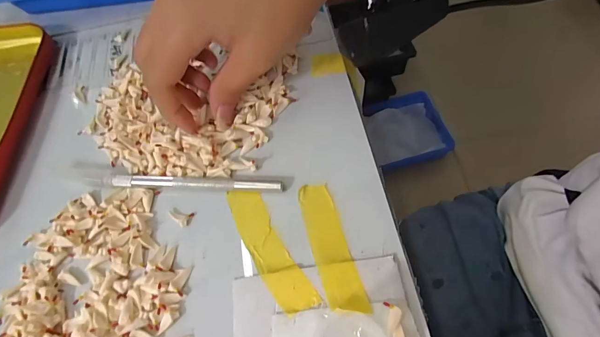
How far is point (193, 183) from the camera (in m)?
0.212
